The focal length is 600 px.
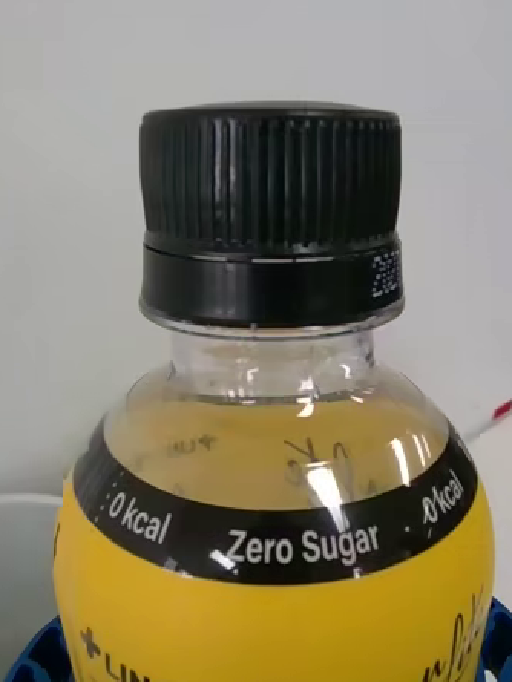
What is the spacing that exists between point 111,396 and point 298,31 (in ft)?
0.897

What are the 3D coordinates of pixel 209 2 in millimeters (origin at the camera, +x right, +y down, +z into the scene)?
(-27, -198, 370)

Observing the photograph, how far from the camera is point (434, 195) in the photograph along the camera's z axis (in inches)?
21.58

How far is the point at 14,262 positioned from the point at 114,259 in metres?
0.059

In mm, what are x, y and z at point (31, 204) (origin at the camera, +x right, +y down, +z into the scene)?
(-124, -75, 345)

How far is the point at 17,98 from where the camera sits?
0.325m

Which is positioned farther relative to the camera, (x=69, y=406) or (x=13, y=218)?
(x=69, y=406)

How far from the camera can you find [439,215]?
1.839 ft

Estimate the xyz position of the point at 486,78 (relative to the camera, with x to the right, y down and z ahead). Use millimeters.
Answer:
(202, -228, 534)

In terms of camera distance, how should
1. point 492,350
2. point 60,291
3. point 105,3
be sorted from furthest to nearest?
1. point 492,350
2. point 60,291
3. point 105,3

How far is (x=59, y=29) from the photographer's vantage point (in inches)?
12.85

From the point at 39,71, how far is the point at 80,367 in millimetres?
170

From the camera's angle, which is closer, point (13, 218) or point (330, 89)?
point (13, 218)

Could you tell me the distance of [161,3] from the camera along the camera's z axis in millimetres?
354

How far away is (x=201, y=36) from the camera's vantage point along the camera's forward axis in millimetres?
374

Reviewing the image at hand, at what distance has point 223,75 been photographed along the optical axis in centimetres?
39.0

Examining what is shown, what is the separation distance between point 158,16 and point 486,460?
0.605m

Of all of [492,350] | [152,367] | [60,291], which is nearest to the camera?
[60,291]

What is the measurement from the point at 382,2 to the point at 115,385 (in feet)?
1.088

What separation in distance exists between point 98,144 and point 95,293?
87 mm

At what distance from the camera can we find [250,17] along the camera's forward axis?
15.32 inches

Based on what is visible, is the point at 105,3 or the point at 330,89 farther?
the point at 330,89

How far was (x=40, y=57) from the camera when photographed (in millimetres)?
326
